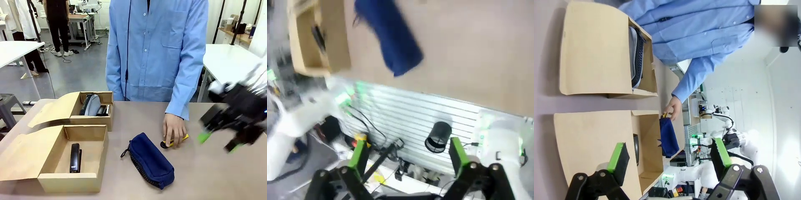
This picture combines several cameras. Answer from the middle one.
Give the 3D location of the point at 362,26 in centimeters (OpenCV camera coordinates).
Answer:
(-10.7, -21.5, 37.7)

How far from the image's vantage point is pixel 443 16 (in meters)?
0.271

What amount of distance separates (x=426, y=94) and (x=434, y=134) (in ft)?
0.488

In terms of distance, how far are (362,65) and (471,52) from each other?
315mm

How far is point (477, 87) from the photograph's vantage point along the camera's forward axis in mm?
308

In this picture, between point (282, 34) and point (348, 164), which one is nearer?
point (348, 164)

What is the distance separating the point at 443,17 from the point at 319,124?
2.072 metres

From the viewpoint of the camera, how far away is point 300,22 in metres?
0.410

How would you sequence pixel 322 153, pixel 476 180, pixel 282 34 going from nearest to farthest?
pixel 476 180, pixel 282 34, pixel 322 153

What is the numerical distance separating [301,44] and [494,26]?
1.971ft

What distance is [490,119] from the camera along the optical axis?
447mm

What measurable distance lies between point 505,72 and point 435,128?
0.343m

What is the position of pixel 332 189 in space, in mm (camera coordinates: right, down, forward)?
(-51, 65, 90)

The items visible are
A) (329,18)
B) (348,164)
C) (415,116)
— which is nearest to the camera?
(348,164)

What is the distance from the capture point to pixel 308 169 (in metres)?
2.731

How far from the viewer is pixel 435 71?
0.343m

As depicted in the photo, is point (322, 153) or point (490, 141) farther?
point (322, 153)

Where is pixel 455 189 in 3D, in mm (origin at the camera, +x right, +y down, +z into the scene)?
(32, 51, 73)

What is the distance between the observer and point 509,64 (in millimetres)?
248

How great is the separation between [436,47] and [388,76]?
162 mm

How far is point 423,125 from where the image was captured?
0.621 m

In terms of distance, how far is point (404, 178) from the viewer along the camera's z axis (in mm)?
713

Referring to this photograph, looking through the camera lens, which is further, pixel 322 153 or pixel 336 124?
pixel 322 153
